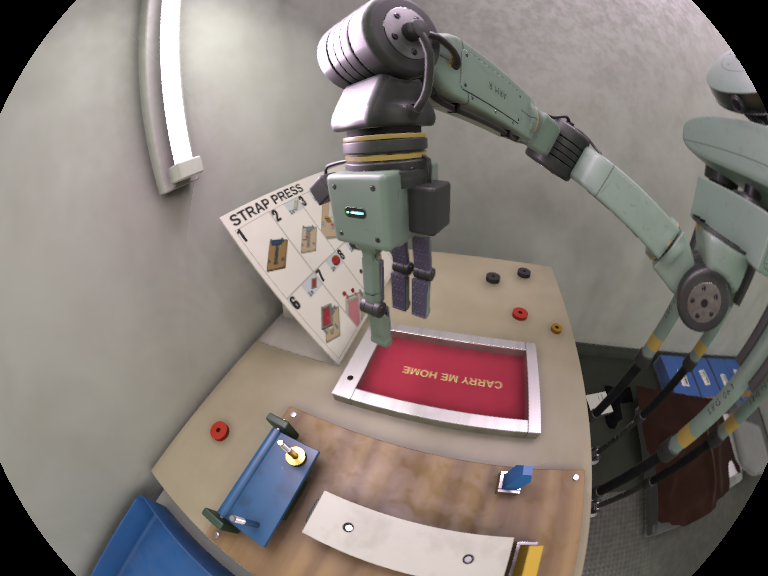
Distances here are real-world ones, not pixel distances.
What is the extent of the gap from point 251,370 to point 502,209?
1132 mm

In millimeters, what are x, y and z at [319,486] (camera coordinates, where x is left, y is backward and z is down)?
(76, -230, 235)

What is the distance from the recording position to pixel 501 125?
22.0 cm

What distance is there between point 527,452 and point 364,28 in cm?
44.4

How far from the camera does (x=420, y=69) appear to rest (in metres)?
0.121

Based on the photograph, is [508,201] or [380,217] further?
[508,201]

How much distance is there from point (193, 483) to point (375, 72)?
0.514 metres

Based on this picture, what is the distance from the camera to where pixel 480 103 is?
177 mm

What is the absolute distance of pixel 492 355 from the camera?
392 mm

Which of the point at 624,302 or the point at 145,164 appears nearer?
the point at 145,164

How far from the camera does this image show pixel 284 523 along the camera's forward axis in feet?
0.608

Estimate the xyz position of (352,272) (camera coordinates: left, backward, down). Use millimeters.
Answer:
(64, -510, -31)

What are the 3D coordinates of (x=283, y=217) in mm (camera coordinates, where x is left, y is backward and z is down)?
(175, -407, -122)

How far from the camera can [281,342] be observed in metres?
0.461

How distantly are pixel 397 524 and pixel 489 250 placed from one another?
47.39 inches

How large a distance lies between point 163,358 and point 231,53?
53.1 centimetres

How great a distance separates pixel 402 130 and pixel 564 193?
112.2 cm

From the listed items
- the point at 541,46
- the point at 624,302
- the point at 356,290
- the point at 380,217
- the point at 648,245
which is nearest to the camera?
the point at 380,217

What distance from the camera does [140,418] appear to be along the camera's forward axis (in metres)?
0.222

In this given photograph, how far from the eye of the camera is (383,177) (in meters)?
0.143

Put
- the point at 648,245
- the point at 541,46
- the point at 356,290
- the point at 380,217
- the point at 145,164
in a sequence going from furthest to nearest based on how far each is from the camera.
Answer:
the point at 541,46, the point at 356,290, the point at 648,245, the point at 145,164, the point at 380,217

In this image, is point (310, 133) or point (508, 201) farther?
point (508, 201)

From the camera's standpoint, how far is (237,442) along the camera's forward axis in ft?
0.944
